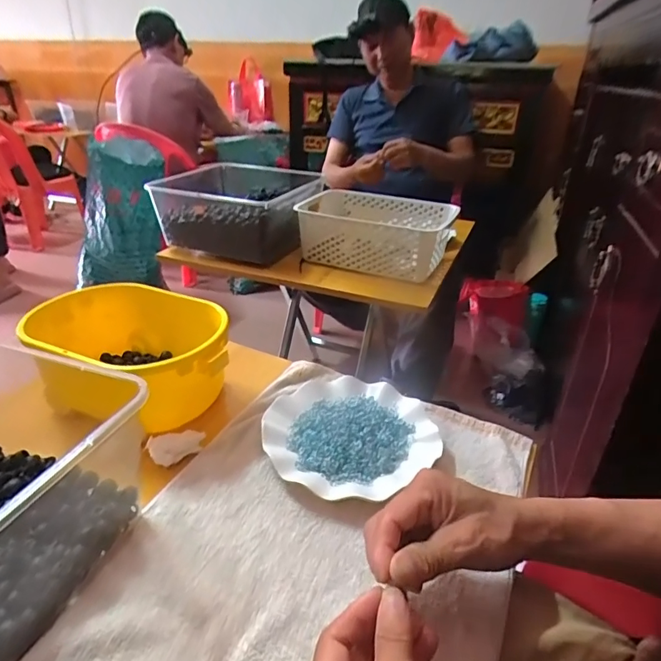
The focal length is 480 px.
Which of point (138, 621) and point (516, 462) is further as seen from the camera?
point (516, 462)

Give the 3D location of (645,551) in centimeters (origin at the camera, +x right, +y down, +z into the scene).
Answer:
(22.8, 16.0, 34.5)

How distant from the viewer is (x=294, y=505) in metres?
0.443

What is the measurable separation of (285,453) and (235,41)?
8.238 ft

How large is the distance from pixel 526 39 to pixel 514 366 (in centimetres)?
128.0

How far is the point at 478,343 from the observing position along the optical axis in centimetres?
155.5

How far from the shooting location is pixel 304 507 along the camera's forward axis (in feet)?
1.440

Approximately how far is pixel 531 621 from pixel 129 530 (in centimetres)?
35.6

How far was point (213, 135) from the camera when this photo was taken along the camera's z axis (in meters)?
1.942

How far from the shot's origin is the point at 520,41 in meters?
1.764

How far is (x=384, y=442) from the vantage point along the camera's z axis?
504 millimetres

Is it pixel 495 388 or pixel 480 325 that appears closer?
pixel 495 388

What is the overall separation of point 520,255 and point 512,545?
1.738 m

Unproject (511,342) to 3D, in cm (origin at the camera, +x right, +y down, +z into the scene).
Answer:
(58.1, 3.7, 152.4)

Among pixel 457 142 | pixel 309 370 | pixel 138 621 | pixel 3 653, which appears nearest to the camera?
pixel 3 653

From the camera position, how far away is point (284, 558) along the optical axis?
1.322 ft

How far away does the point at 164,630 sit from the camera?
350mm

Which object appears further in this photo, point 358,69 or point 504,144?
point 504,144

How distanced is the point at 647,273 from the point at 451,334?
2.700 feet

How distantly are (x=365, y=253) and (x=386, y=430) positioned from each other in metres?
0.502

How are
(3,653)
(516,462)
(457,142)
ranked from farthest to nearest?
(457,142), (516,462), (3,653)

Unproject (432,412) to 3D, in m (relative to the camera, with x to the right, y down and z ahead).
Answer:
(0.123, 0.098, 0.572)

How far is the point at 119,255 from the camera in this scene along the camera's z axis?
1.584 m
